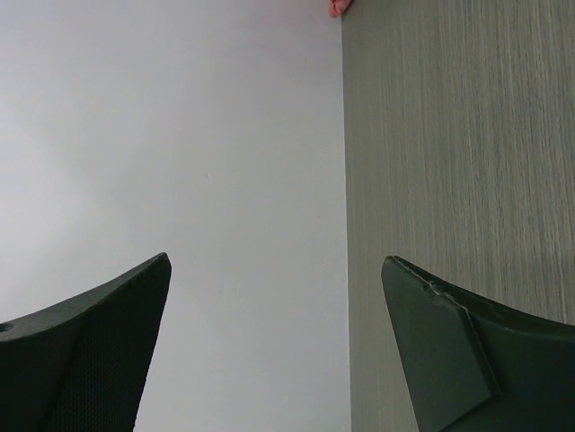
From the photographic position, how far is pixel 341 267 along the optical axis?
1.833 feet

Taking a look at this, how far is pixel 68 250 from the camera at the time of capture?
0.488 metres

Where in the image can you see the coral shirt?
[337,7]

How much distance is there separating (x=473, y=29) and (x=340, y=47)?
353 millimetres

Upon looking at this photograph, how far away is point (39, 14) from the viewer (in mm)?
497

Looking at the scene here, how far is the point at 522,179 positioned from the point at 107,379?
24.1 cm

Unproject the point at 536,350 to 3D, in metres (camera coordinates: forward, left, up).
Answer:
(0.062, -0.044, -0.023)

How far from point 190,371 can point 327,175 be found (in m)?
0.358

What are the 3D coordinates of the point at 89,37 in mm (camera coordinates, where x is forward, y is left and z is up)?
(511, 291, 264)

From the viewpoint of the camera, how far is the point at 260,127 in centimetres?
55.0

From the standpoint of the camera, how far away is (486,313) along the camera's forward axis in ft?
0.275

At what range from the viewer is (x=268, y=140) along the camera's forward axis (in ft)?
1.807

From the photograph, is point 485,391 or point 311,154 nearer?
point 485,391

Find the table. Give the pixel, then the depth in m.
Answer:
[277, 262], 0.541 m

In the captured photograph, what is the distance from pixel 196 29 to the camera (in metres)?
0.541

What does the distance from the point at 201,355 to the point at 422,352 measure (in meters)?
0.464

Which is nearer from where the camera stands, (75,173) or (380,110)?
(380,110)

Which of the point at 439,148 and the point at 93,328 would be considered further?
the point at 439,148

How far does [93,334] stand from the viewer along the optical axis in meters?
0.087
